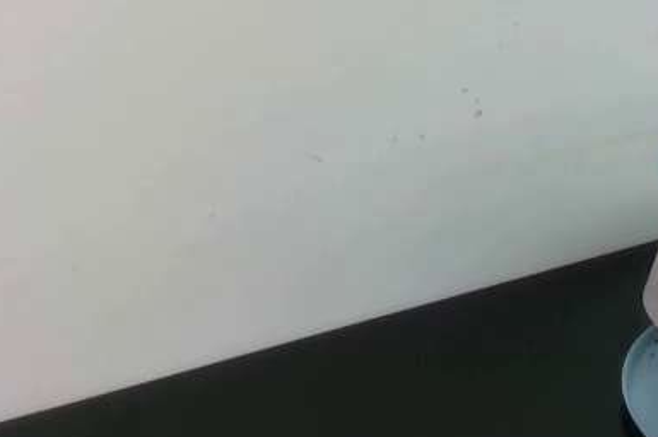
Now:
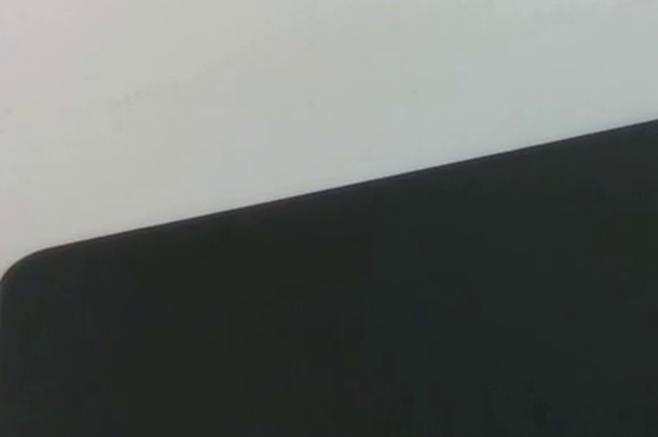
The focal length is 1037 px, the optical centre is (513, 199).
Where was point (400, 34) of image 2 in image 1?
[305, 201]
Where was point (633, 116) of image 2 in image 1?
[544, 262]
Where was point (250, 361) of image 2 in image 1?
out of view
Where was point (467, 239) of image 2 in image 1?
[378, 407]
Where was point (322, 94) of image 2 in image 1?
[226, 265]
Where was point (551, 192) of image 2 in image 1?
[463, 349]
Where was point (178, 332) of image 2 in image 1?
out of view
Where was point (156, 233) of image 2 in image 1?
[53, 418]
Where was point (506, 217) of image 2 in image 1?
[418, 380]
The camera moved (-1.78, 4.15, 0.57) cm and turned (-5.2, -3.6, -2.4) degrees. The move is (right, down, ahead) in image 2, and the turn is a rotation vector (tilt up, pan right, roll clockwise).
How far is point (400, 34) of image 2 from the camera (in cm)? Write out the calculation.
In image 1: (305, 201)
Lens distortion: small
Without the rotation = (305, 201) rotated by (5.2, 3.6, 2.4) degrees = (373, 100)
Disparity in y = 100 - 34 = 66 px
Pixels from centre = 100 - 199 = -99 px
Depth = (focal length × move down - pixels from centre × move ahead) / disparity = (1037 × 4.15 - (-99) × 0.57) / 66 = (4303.55 - (-56.43)) / 66 = 4359.98 / 66 = 66.1 cm
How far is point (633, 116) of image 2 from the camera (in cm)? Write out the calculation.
In image 1: (544, 262)
Lens distortion: small
Without the rotation = (544, 262) rotated by (5.2, 3.6, 2.4) degrees = (609, 170)
Disparity in y = 170 - 116 = 54 px
Pixels from centre = 170 - 199 = -29 px
Depth = (focal length × move down - pixels from centre × move ahead) / disparity = (1037 × 4.15 - (-29) × 0.57) / 54 = (4303.55 - (-16.53)) / 54 = 4320.08 / 54 = 80.0 cm
